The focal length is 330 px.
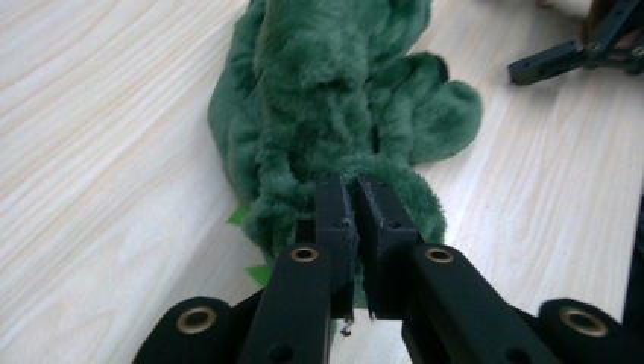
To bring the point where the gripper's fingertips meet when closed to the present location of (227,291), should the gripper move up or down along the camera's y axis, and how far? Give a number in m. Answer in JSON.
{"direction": "down", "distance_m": 0.047}

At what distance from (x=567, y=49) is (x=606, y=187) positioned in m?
0.098

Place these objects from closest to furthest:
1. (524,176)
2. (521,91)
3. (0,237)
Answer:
(0,237), (524,176), (521,91)

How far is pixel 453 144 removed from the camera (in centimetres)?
19.7

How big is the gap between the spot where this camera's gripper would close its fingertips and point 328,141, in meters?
0.037

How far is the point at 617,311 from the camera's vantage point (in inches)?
7.56

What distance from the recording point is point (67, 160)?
0.176m

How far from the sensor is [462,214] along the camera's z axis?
0.656 ft

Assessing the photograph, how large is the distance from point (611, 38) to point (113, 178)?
0.304 meters

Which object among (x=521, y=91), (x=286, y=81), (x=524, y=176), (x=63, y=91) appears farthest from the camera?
(x=521, y=91)

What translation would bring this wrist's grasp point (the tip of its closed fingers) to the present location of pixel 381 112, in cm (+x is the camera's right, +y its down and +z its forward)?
(2.4, -4.6, 6.9)

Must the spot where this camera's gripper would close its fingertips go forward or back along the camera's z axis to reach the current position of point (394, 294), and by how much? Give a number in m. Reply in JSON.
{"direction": "back", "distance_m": 0.033}

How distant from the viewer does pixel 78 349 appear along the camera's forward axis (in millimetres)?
146

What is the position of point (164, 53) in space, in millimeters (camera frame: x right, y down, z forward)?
(-101, -83, 211)

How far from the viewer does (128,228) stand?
16.7 centimetres

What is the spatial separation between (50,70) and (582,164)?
0.350 metres

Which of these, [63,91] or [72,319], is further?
[63,91]

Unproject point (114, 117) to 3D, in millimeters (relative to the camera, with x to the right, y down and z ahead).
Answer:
(-120, -37, 189)

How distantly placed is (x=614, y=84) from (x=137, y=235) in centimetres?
36.1

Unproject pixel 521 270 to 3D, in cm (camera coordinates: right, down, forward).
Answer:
(11.7, 5.2, 19.2)

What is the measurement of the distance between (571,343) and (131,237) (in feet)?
0.583

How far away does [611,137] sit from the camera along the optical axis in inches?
9.57

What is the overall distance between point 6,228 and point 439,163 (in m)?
0.237

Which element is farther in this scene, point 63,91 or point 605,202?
point 605,202

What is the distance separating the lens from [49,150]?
0.176m

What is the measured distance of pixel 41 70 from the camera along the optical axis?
0.193 metres
